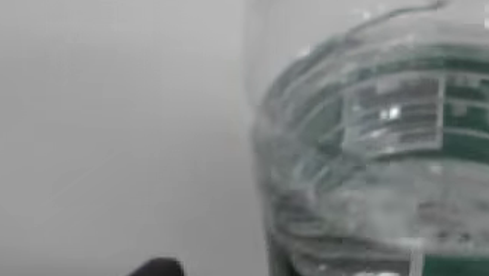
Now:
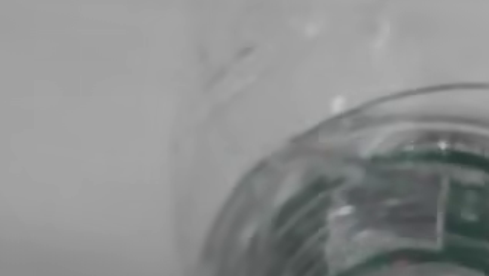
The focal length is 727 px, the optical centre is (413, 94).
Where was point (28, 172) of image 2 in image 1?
[37, 144]
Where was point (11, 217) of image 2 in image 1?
[25, 183]
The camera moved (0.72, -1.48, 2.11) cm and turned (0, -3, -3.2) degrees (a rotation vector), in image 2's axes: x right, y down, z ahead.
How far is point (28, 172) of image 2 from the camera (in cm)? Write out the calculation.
Match in image 1: (37, 144)
Lens distortion: too large to triangulate
Estimated depth ≈ 23.4 cm
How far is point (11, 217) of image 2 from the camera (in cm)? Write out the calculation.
Match in image 1: (25, 183)
Lens distortion: too large to triangulate
Estimated depth ≈ 21.8 cm
